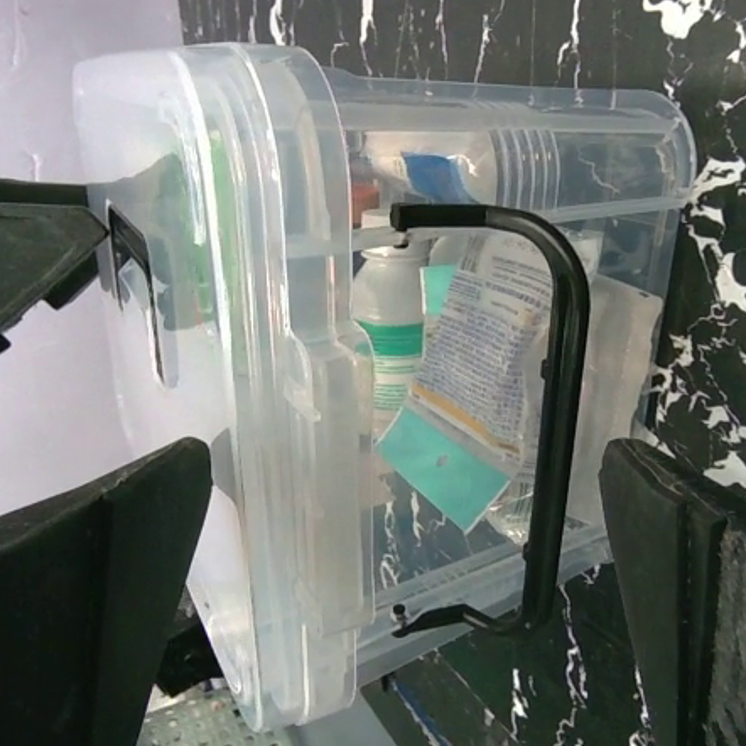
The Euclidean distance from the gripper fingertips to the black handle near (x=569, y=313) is 4.7 cm.
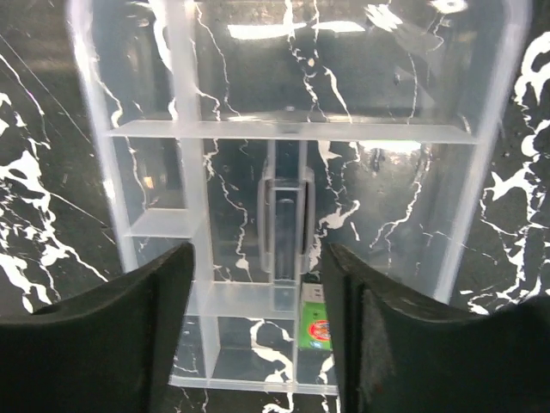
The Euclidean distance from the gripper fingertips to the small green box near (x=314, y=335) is 6.3 cm.
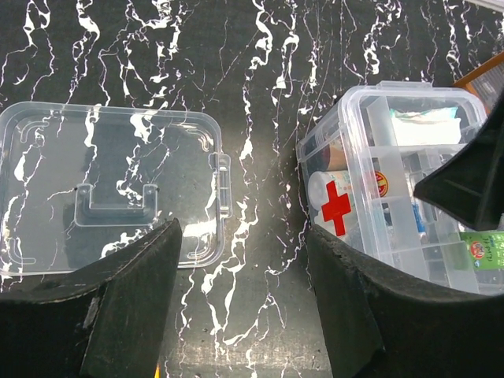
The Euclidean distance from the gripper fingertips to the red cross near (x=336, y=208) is 19.0 cm.
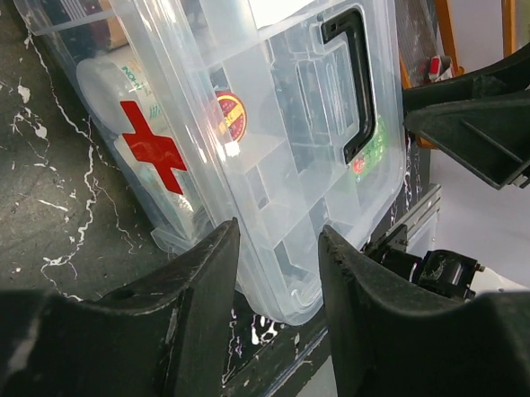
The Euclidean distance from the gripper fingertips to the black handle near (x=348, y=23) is 11.3 cm.
